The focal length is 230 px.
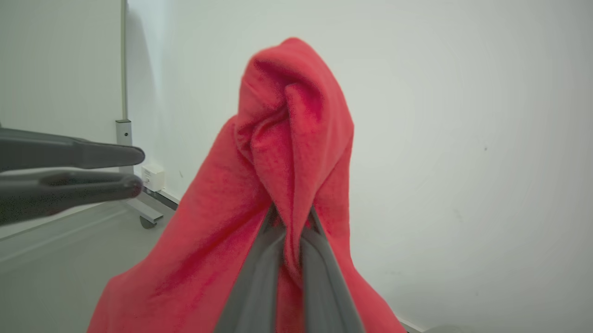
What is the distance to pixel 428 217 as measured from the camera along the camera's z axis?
0.55m

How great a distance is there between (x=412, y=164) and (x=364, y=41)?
30.4 cm

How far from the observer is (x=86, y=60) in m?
0.58

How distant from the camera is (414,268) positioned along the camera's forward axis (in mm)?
600

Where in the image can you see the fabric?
(289,153)

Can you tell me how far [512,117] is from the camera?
43.0 cm

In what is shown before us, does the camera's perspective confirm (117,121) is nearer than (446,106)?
No

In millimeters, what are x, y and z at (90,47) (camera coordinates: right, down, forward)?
(-550, -367, 574)

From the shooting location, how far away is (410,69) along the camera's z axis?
19.01 inches

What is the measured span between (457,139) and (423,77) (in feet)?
0.50

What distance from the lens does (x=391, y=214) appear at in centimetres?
58.7

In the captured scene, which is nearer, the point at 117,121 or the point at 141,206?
the point at 117,121

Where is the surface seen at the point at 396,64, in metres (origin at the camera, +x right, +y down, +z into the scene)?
(0.221, -0.265, 0.490)

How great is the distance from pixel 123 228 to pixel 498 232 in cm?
113.3

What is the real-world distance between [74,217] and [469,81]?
1.18 meters

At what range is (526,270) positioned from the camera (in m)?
0.49

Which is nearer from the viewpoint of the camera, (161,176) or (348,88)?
(348,88)

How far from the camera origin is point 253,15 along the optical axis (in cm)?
59.3
